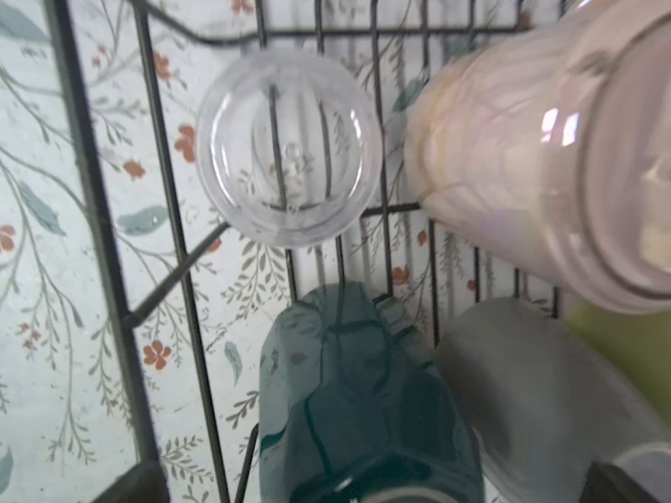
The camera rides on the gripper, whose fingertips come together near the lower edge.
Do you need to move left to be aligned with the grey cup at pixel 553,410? no
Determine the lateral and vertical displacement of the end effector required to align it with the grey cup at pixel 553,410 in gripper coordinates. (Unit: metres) right 0.071 m, down 0.047 m
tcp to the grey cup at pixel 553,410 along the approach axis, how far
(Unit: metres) roughly 0.064 m
